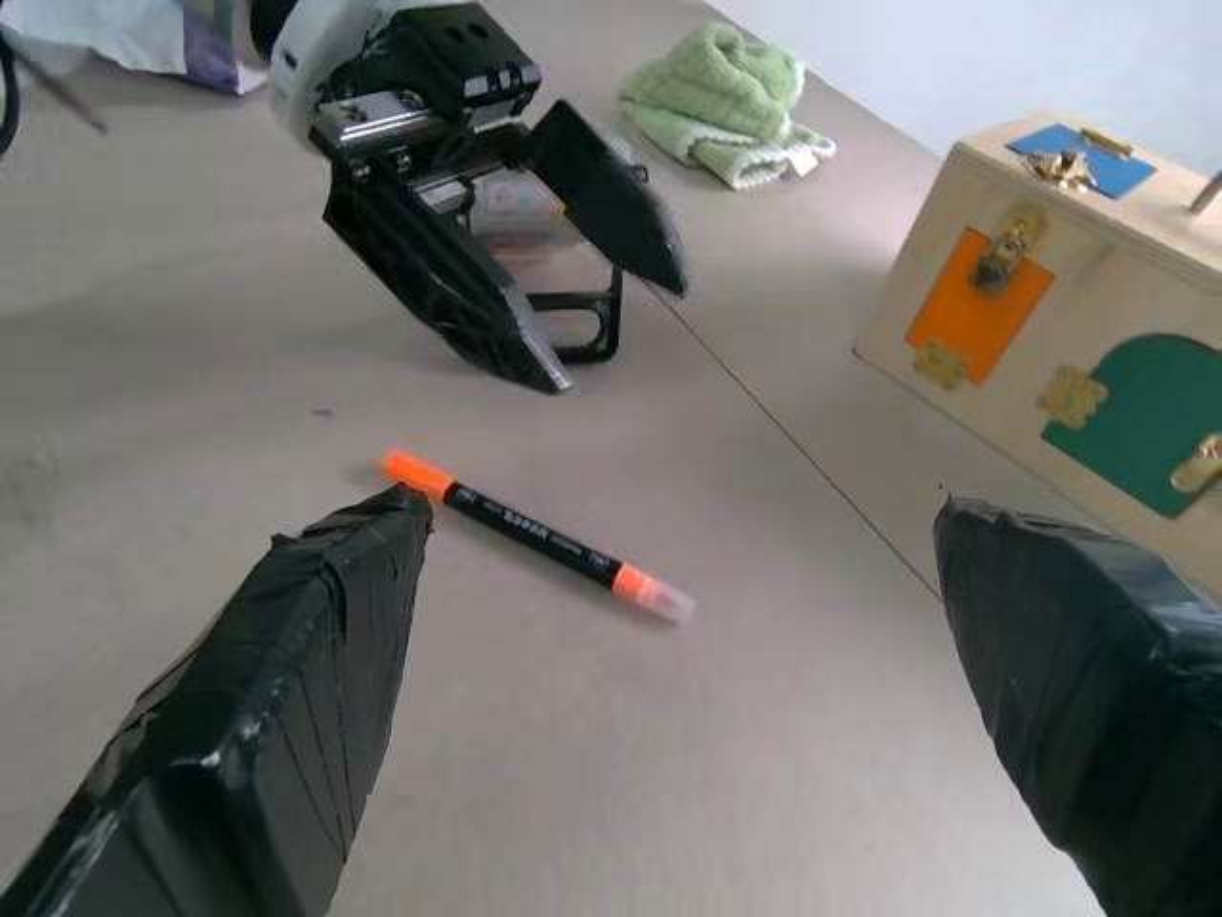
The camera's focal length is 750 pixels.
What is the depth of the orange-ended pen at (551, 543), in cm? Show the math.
Actual span ≈ 14.4 cm
Endpoints: (385, 460), (690, 613)
Span in the image = sqrt((690 - 385)^2 + (613 - 460)^2) = 341 px
Distance from the camera = focal length * actual span / span in the image = 750 * 14.4 / 341 = 31.7 cm
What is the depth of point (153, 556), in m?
0.28
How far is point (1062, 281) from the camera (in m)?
0.34
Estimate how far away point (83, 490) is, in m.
0.30
